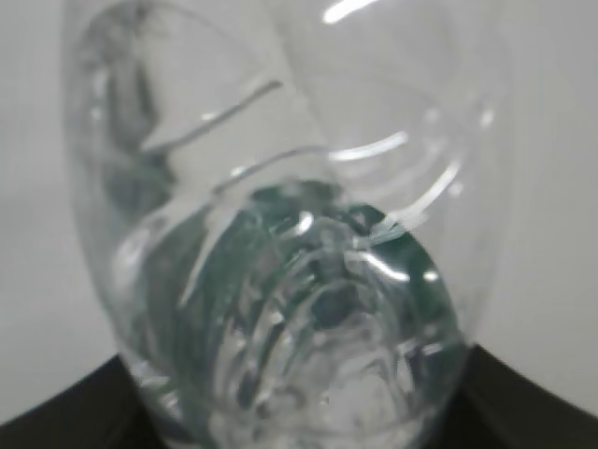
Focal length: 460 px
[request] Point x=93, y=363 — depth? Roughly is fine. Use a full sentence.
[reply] Point x=93, y=363 appears at a camera distance of 9 inches.
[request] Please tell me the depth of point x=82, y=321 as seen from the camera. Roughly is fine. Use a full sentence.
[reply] Point x=82, y=321 is at a depth of 9 inches.
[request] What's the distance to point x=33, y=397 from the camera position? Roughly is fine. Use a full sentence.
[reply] Point x=33, y=397 sits 8 inches from the camera.
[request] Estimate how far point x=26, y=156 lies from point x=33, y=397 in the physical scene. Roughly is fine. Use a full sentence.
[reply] Taking depth into account, point x=33, y=397 and point x=26, y=156 are 4 inches apart.
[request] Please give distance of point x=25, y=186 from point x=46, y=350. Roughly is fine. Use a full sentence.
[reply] Measured in 3D, the distance from point x=25, y=186 to point x=46, y=350 is 3 inches.
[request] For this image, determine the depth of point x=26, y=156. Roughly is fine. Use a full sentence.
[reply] Point x=26, y=156 lies at roughly 9 inches from the camera.
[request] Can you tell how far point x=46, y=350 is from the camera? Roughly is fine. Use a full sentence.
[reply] From the look of it, point x=46, y=350 is 8 inches from the camera.
